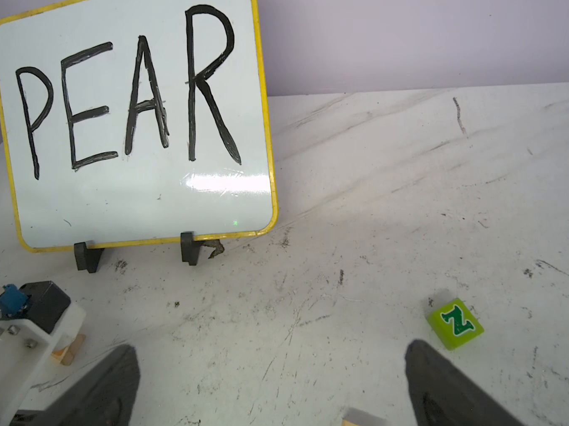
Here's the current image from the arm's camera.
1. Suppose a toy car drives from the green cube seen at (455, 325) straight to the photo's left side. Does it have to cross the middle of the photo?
yes
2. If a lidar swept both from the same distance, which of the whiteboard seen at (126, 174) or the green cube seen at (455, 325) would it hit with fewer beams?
the green cube
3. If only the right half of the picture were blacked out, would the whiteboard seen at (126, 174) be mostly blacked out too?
no
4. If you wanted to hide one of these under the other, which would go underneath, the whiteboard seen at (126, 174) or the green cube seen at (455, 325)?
the green cube
